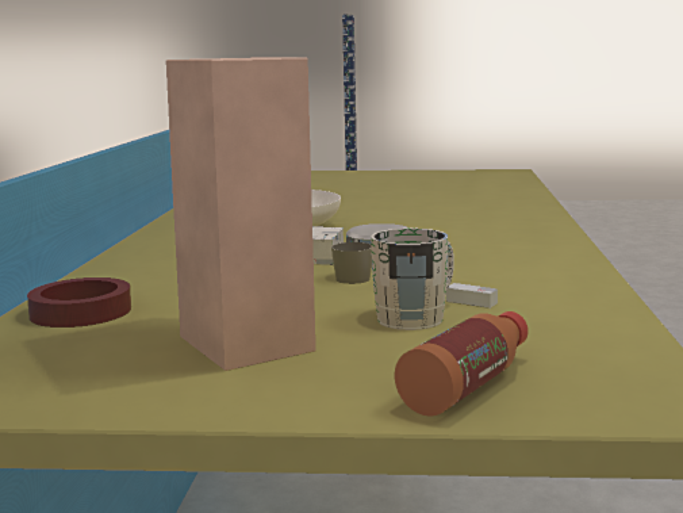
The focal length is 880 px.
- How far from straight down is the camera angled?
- 77°
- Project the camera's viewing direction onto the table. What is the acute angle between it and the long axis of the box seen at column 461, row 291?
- 57°
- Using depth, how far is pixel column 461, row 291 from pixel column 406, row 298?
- 10.5 centimeters
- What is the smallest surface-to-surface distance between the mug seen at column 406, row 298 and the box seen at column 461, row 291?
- 1.7 centimeters
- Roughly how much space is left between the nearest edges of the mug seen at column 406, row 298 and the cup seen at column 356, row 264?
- 10.7 centimeters
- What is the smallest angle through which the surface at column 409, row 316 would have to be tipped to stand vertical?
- 7°
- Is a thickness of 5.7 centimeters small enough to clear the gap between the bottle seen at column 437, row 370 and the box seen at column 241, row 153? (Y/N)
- Y
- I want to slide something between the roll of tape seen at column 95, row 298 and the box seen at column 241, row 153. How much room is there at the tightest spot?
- 9.7 centimeters
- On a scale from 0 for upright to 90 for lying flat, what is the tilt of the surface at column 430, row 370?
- 0°
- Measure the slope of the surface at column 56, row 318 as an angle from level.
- 90°
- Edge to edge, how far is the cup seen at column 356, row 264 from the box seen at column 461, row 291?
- 11.3 centimeters
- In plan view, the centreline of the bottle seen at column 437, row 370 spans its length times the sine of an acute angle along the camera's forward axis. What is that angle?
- 54°
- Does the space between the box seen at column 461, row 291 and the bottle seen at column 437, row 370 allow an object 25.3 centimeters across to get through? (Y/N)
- N
